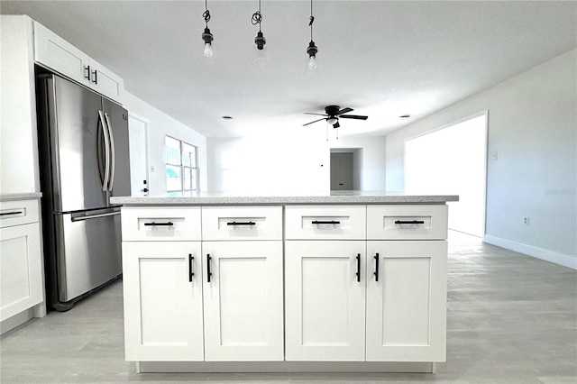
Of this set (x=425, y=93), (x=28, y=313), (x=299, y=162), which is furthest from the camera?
(x=299, y=162)

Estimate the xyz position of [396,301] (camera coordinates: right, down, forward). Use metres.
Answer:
(0.52, 0.53, 1.32)

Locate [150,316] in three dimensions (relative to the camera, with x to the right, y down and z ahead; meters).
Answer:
(-0.68, 0.62, 1.34)

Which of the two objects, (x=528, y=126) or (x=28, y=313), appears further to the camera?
(x=528, y=126)

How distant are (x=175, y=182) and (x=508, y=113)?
6.20 metres

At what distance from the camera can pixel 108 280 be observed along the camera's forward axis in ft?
8.38

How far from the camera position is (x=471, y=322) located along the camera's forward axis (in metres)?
1.94

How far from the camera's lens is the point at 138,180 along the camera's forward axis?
4242 millimetres

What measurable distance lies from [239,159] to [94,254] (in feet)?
20.7

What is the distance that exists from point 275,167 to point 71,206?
21.3 ft

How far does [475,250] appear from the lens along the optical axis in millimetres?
3988

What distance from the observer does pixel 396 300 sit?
1.32 metres

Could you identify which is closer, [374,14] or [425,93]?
[374,14]

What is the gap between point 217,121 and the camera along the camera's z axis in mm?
6246

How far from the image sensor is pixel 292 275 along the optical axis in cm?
133

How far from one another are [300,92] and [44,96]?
124 inches

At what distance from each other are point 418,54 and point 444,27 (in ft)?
1.76

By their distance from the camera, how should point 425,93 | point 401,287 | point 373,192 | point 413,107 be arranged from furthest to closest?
1. point 413,107
2. point 425,93
3. point 373,192
4. point 401,287

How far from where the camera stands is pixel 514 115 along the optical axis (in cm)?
384

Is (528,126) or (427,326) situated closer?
(427,326)

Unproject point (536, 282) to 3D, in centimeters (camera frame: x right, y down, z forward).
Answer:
(244, 89, 266)

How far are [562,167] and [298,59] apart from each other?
11.0 feet

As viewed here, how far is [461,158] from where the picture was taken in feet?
19.3
